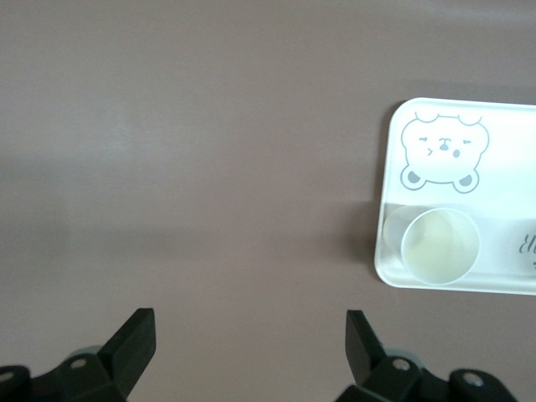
### If a grasp were aimed at the exact centre of this view, on which side of the tray seen at <462, 155> would the gripper close, right or left?
Left

### Is the cup seen at <434, 240> less or more of a hazard to an arm working on the right side of the view than to one on the left?
More

